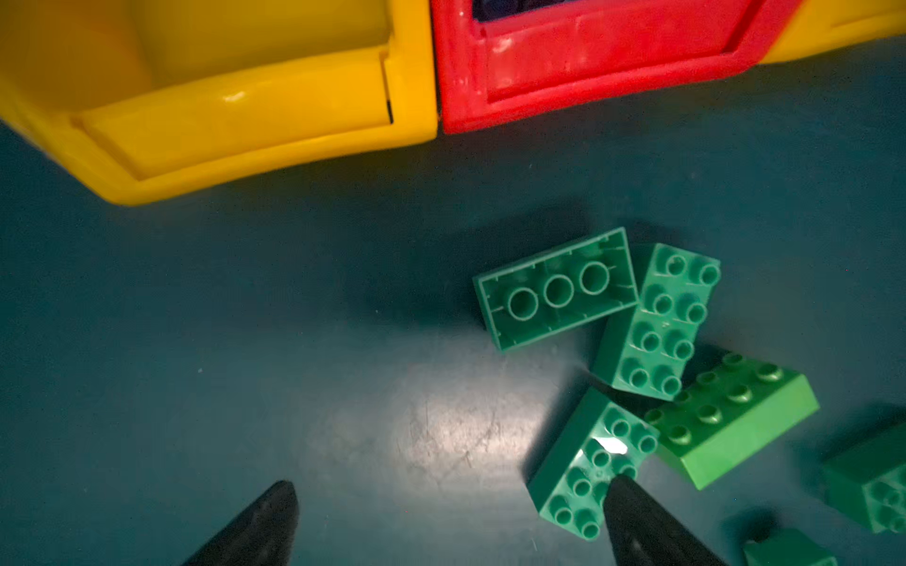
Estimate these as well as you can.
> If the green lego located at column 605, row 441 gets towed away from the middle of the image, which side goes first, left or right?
Right
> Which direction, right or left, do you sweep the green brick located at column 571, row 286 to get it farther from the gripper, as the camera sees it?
Right
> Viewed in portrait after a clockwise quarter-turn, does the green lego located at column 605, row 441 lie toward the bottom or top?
Bottom
